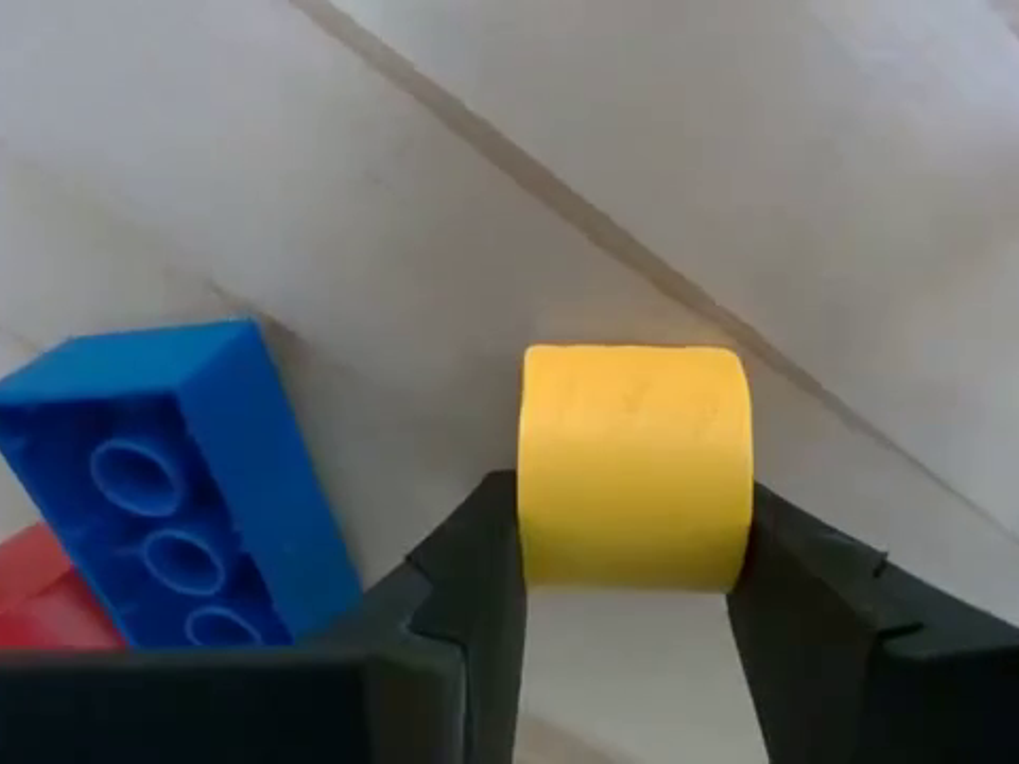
Edge to edge, the yellow block at (637, 412) spans 3 cm.
distance from the blue block at (141, 427) to the yellow block at (637, 412) is roughly 6 cm
In camera coordinates, the blue block at (141, 427) has a depth of 9 cm.
